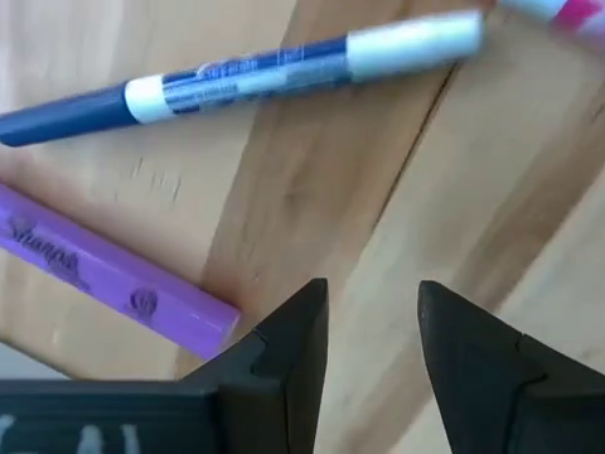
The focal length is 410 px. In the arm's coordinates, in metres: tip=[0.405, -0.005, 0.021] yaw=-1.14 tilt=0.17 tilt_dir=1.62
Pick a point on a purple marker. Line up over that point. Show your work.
Purple marker: at (88, 269)
Spot straight below the gripper: (384, 283)
Error right in the picture ≈ -0.093 m
Error up in the picture ≈ 0.002 m
Picture right, in the arm's axes = (cos(yaw), sin(yaw)) = (cos(-1.14), sin(-1.14)) = (0.418, -0.909)
Picture up, in the arm's axes = (-sin(yaw), cos(yaw)) = (0.909, 0.418)
Move = error right × picture right + error up × picture up = -0.093 × (0.418, -0.909) + 0.002 × (0.909, 0.418) = (-0.037, 0.085) m
New position = tip + move = (0.405, -0.005) + (-0.037, 0.085) = (0.368, 0.080) m
Distance to move = √((-0.037)² + 0.085²) = 0.093 m
Already lined up (within 0.02 m)? 0.093 ≥ 0.02, so no
